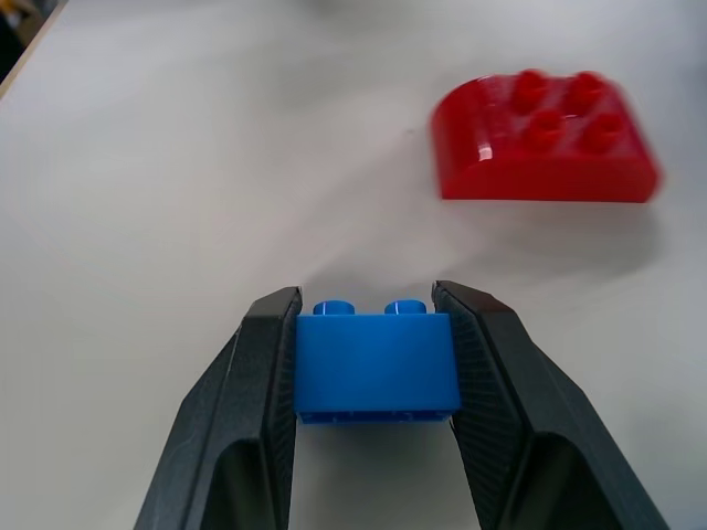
In the comparison between the spot at pixel [363, 416] and the spot at pixel [323, 213], the closer to the camera is the spot at pixel [363, 416].
From where the picture was taken, the spot at pixel [507, 156] is about 110 millimetres away.
Depth-wise, of the spot at pixel [641, 172] and the spot at pixel [339, 364], the nearer is the spot at pixel [339, 364].
The range from the camera to the spot at pixel [610, 96] is 119 millimetres.
The z-distance from the camera to the spot at pixel [471, 161] is 113 millimetres.
